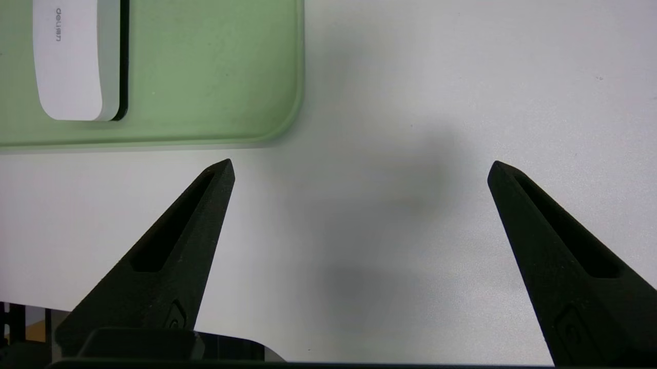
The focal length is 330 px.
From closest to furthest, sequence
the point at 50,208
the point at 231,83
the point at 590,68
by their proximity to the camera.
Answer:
the point at 590,68 → the point at 231,83 → the point at 50,208

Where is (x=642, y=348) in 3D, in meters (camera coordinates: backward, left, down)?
(-0.061, -0.057, 0.030)

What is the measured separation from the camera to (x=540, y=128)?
7.22 inches

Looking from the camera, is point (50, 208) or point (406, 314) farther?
point (50, 208)

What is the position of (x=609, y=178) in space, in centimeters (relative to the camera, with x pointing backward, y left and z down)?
(-17.6, -14.8, -0.5)

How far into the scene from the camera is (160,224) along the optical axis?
8.4 centimetres

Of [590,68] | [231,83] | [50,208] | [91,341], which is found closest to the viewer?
[91,341]

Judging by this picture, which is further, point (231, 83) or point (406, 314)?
point (231, 83)

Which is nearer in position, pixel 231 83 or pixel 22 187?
pixel 231 83

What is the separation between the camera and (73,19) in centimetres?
22.9

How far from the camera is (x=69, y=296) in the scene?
0.290 meters

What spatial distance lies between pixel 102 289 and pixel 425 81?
187 mm

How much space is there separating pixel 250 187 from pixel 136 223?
4.22 inches

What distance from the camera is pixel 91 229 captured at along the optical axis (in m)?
0.279

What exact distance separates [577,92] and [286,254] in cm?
19.8

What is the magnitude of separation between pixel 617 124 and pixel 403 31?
0.127 meters

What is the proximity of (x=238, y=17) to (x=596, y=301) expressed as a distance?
245mm

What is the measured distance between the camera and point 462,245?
19.8 centimetres

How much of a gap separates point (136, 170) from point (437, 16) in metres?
0.243

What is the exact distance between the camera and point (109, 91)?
23.7 centimetres

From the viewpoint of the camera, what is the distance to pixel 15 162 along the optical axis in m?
0.299

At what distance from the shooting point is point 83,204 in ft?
0.918

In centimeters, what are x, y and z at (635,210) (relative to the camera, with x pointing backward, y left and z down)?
(-17.3, -15.9, 1.3)
